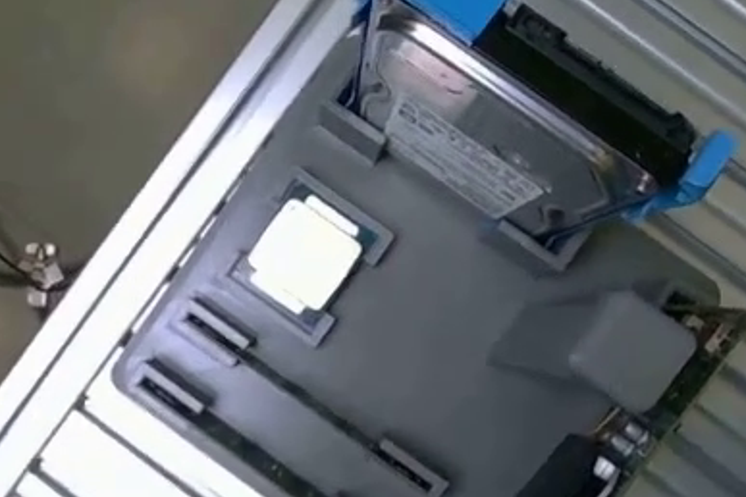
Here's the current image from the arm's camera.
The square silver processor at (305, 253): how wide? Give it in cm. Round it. roughly 4 cm
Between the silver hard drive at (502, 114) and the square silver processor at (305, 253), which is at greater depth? the square silver processor
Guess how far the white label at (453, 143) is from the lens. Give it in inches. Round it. roughly 11 in
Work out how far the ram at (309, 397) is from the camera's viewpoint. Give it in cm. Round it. roughly 36 cm
